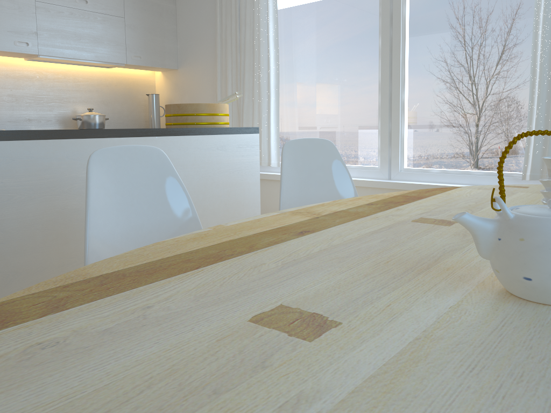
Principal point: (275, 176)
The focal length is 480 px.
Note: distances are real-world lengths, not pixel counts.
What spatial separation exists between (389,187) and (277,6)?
1.78 metres

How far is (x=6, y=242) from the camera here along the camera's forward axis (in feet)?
5.92

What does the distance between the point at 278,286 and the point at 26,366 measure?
32 cm

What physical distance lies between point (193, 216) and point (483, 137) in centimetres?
232

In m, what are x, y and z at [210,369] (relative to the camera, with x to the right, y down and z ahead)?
(-0.06, 0.18, 0.43)

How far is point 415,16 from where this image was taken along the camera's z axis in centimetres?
334

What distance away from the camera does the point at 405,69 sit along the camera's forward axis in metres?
3.42

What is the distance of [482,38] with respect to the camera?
307 centimetres

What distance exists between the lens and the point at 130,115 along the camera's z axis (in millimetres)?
4911

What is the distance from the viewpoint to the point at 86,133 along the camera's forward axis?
6.65 ft

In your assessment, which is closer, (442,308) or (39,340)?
(39,340)

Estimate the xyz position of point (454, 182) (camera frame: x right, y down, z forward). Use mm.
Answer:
(1216, 38, 3236)

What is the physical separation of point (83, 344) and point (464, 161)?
3111mm

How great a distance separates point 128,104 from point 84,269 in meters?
4.40

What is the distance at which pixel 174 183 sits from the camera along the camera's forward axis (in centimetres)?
149

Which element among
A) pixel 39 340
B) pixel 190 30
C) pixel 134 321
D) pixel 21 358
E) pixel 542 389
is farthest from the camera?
pixel 190 30

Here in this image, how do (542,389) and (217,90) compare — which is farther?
(217,90)

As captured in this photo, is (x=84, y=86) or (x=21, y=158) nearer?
(x=21, y=158)

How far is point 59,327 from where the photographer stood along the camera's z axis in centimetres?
53

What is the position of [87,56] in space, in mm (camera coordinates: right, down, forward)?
(-1619, -1035, 4112)

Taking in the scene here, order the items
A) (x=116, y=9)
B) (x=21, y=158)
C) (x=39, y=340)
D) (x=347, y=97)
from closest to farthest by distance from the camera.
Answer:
(x=39, y=340) → (x=21, y=158) → (x=347, y=97) → (x=116, y=9)

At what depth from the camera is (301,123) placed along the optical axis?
405cm

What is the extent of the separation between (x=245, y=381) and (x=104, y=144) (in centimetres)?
186
